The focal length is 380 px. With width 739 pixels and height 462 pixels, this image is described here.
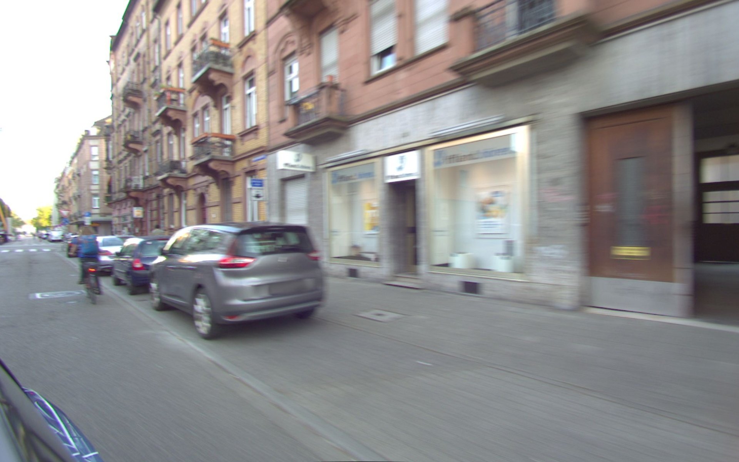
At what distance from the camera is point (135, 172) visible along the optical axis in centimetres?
3147

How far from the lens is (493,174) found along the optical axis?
790 centimetres

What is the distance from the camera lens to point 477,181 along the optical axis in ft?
26.8

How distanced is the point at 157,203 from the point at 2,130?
436 inches

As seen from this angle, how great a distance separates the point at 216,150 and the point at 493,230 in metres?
14.0

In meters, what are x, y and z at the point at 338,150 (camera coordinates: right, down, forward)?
(-0.71, -2.13, 10.57)

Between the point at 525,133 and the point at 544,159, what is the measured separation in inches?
23.6

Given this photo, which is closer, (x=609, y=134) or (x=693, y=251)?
(x=693, y=251)

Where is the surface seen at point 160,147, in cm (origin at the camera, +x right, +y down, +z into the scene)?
(-1339, -529, 2532)

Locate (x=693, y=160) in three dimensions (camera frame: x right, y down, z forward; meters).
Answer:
(4.48, -0.91, 5.22)

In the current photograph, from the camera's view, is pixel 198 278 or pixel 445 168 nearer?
pixel 198 278

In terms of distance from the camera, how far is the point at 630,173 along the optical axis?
18.8ft

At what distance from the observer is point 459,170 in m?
8.54

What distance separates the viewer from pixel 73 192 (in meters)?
76.3

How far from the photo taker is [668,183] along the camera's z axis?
541cm

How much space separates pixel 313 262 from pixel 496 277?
3445 mm

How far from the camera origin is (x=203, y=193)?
755 inches

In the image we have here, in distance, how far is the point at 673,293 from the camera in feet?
17.6

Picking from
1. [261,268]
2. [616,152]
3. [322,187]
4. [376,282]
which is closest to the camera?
[261,268]

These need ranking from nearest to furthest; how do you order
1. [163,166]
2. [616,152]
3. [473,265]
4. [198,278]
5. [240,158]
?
1. [198,278]
2. [616,152]
3. [473,265]
4. [240,158]
5. [163,166]

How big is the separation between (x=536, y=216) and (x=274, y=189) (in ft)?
30.2

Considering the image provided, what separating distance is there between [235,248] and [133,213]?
104 ft

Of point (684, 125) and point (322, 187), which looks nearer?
point (684, 125)
